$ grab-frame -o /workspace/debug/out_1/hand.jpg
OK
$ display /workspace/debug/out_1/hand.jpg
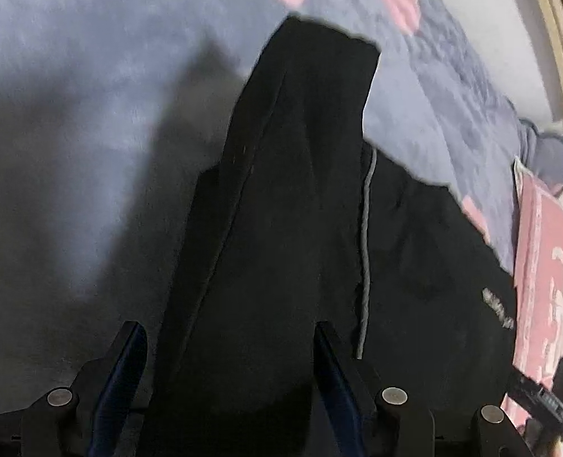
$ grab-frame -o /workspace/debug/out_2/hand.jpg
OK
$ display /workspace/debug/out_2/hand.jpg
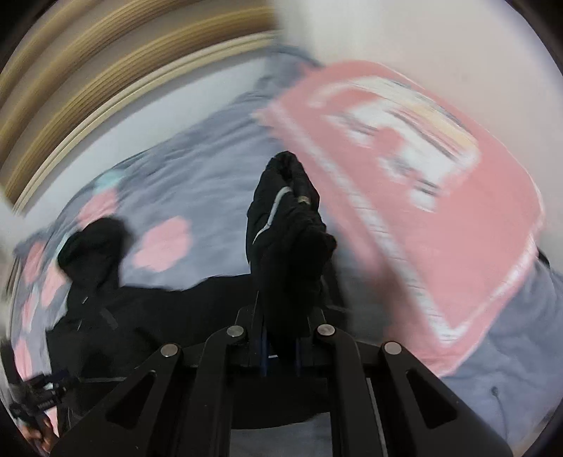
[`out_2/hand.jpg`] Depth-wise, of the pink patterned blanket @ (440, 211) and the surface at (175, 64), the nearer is the pink patterned blanket @ (440, 211).
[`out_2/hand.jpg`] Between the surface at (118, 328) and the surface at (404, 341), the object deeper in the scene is the surface at (118, 328).
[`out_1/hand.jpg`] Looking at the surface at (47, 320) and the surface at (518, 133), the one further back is the surface at (518, 133).
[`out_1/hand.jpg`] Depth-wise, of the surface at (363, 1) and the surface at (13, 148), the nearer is the surface at (13, 148).
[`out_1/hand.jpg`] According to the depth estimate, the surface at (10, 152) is 9.5 cm from the camera.
